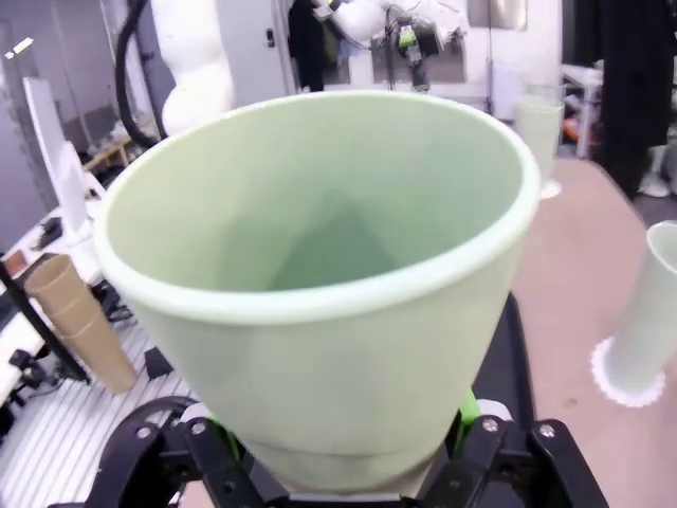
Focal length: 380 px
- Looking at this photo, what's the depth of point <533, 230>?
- 0.535 m
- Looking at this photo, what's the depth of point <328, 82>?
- 3.601 m
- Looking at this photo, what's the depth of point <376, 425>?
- 0.064 m
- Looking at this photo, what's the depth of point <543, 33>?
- 2.908 m
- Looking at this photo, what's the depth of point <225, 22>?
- 3.291 m
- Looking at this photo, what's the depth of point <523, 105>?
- 0.551 m
